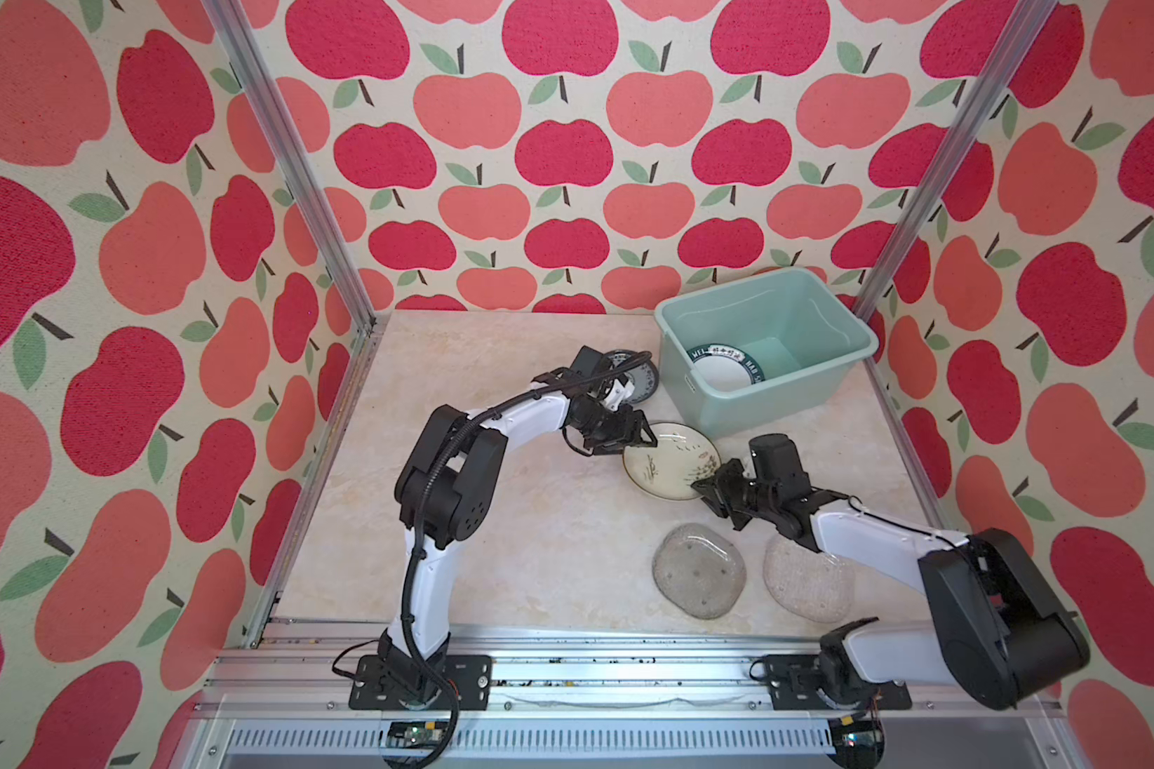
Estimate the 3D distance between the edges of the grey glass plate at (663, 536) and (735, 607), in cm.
15.2
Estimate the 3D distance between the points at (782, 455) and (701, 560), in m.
0.268
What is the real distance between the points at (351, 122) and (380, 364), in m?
0.496
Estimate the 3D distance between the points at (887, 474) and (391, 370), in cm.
104.9
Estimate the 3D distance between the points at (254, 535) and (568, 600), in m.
0.533
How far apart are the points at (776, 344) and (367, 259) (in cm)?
94.3
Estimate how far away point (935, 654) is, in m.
0.506
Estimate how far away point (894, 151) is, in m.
0.959
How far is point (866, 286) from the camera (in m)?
1.183
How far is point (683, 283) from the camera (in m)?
1.206
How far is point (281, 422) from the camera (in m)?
0.917
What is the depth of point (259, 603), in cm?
87.8
